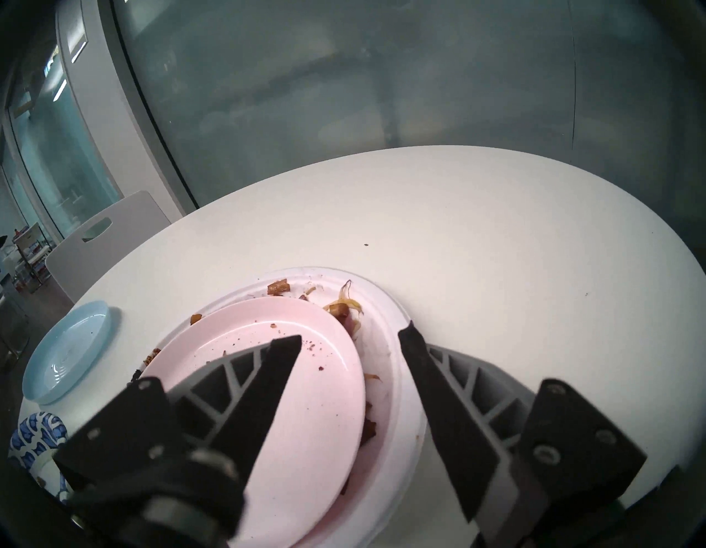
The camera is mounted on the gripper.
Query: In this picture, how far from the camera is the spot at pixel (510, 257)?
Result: 9.5 inches
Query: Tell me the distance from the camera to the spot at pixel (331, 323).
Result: 7.5 inches
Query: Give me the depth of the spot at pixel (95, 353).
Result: 10.6 inches
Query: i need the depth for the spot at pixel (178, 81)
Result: 31.7 inches
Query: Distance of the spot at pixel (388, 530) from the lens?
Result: 4.4 inches
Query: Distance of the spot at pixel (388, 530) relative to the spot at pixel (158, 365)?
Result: 8.0 inches
